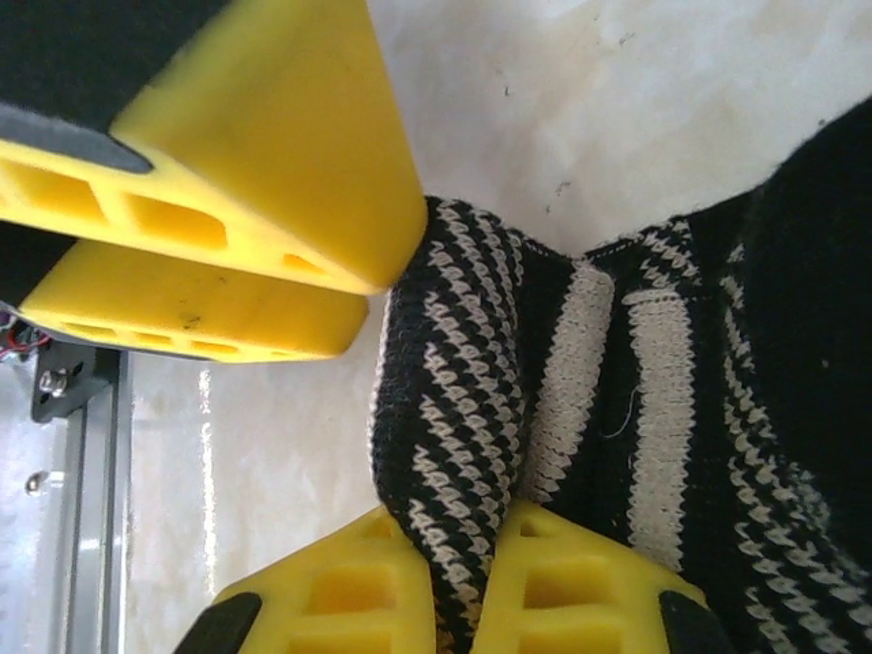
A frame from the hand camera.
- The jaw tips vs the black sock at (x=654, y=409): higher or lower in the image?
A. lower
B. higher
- A.
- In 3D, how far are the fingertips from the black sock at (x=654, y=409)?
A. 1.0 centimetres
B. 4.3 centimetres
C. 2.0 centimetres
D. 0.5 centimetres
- B.
